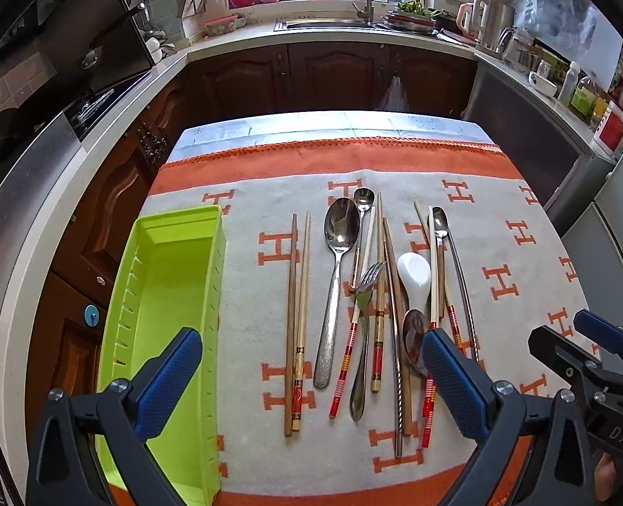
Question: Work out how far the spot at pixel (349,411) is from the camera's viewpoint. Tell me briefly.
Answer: Approximately 198 mm.

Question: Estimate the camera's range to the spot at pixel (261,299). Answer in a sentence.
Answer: It's roughly 261 mm from the lens.

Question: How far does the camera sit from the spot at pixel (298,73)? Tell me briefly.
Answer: 773 mm, roughly.

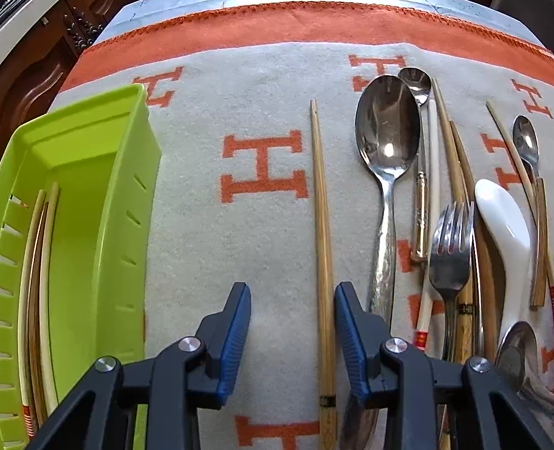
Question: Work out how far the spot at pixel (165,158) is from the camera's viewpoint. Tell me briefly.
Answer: Approximately 161 mm.

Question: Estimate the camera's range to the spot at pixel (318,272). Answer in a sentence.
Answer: It's roughly 130 mm from the lens.

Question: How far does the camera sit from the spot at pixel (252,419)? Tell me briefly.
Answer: 108 mm, roughly.

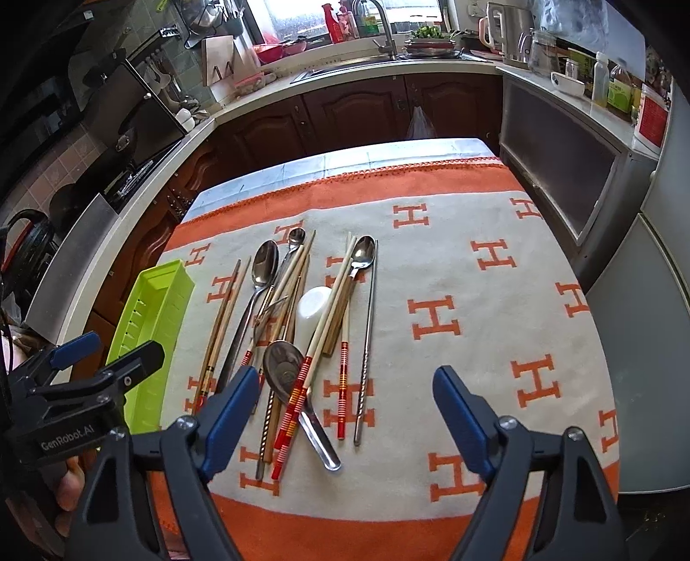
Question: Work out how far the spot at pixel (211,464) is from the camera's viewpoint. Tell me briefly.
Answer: Approximately 62 mm.

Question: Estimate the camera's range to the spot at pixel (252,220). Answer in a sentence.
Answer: It's roughly 408 mm from the lens.

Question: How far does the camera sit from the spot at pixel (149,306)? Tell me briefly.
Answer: 359 mm, roughly.

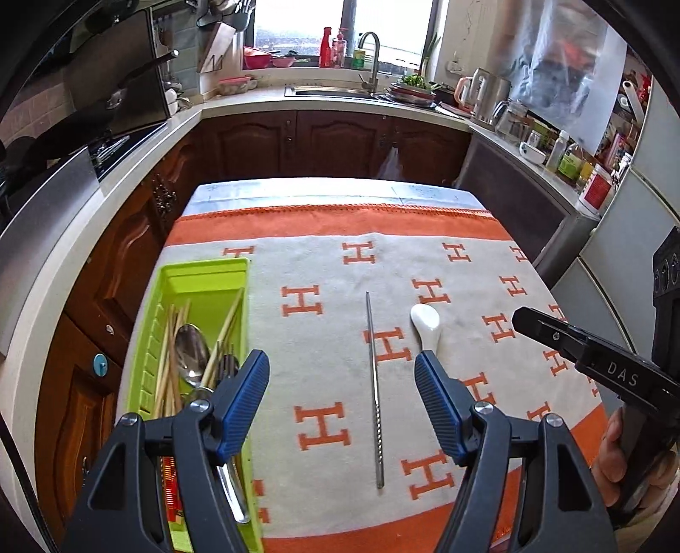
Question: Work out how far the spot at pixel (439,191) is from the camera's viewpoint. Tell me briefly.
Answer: Approximately 567 mm.

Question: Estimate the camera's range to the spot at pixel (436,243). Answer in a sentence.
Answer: It's roughly 416 mm from the lens.

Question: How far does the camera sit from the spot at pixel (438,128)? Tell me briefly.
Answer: 875 mm, roughly.

